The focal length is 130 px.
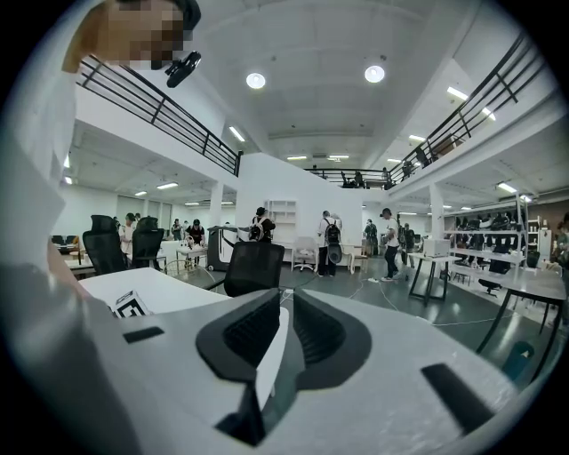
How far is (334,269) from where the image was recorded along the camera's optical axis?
3067 mm

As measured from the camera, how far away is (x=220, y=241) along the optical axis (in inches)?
121.81

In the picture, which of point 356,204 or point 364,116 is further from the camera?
point 364,116

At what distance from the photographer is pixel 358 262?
3538 millimetres

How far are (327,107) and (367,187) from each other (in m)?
3.97

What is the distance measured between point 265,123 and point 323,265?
6.82 metres

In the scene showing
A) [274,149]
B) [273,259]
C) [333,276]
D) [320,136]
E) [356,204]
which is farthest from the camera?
[274,149]

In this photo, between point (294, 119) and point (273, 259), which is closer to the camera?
point (273, 259)

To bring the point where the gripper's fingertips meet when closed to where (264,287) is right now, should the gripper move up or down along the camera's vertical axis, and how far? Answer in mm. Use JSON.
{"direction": "down", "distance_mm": 425}

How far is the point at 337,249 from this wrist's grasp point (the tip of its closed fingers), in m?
3.03

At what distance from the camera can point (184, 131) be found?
2.60m

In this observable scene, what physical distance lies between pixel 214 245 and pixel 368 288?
11.749 feet

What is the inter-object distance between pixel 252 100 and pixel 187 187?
14.696 feet

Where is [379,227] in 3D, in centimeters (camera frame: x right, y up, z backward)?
(438.0, -15.6, -549.2)

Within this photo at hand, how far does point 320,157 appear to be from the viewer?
8118mm

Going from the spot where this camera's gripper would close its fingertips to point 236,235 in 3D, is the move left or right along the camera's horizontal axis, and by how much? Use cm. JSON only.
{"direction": "left", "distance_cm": 123.0}

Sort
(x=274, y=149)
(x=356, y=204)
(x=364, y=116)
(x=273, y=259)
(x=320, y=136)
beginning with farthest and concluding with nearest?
(x=274, y=149) > (x=320, y=136) > (x=364, y=116) > (x=356, y=204) > (x=273, y=259)

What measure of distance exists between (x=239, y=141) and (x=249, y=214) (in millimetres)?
5388

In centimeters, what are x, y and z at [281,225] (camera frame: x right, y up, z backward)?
(-11.7, -4.5, -390.3)

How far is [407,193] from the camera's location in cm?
352.3

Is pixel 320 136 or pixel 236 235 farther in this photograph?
pixel 320 136

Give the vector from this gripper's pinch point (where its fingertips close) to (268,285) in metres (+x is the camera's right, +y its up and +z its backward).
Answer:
(-0.123, -0.412, -0.835)

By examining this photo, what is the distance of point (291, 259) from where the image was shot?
383.2 cm

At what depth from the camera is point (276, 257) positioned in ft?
3.41

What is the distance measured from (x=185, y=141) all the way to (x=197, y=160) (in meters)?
0.66

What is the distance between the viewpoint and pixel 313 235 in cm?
377.0

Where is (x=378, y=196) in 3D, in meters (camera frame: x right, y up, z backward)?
(3.953, 1.146, -4.961)
